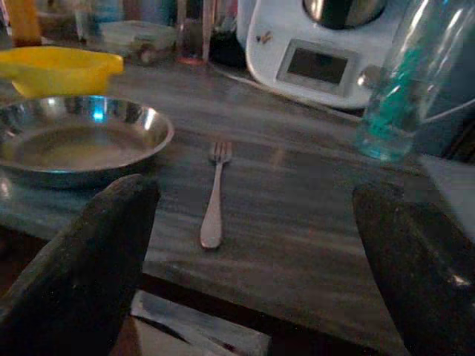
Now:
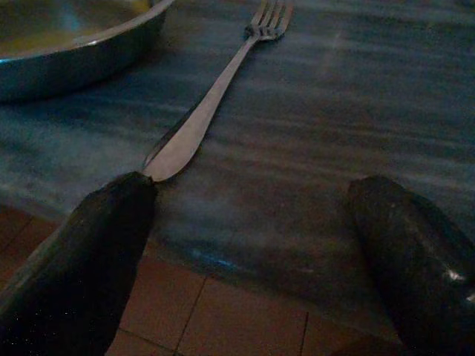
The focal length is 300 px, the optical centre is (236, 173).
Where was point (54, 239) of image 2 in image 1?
on the gripper
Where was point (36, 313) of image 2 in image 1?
on the gripper
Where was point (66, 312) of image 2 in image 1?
on the gripper
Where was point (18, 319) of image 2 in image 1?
on the gripper
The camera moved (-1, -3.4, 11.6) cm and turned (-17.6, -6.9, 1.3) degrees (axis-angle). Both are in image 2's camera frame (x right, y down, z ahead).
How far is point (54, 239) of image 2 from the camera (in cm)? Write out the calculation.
Match in image 1: it moves with the camera, so can't triangulate
Depth by eye ≈ 6.1 cm
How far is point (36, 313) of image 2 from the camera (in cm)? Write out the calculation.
Match in image 1: it moves with the camera, so can't triangulate
Depth by eye ≈ 5.0 cm
